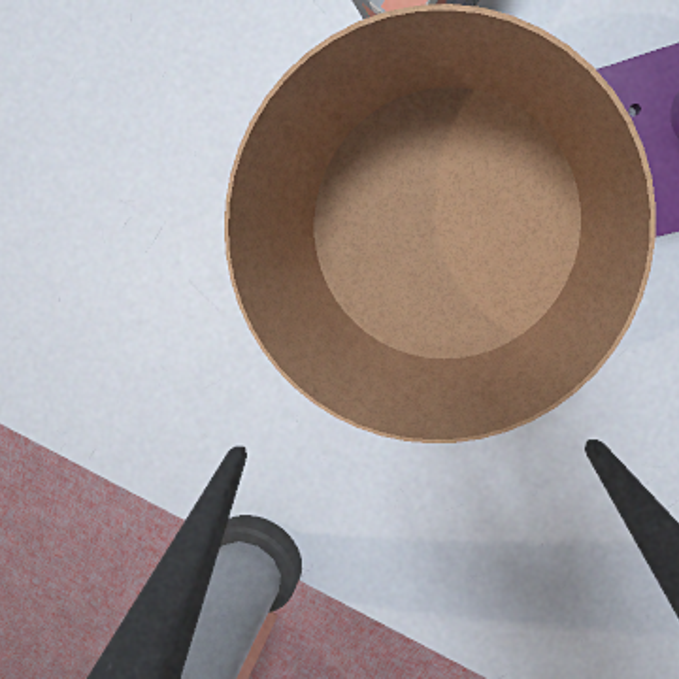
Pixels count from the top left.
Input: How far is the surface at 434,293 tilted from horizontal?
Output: 0 deg
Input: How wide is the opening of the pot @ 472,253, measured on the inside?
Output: 7.5 inches
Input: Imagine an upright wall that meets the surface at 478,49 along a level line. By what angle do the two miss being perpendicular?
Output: 89 deg
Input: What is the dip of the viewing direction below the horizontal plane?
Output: 69 deg
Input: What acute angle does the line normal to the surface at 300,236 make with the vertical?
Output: 87 deg
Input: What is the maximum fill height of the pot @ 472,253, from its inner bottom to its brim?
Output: 4.9 inches
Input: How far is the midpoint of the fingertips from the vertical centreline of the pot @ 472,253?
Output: 1.2 inches
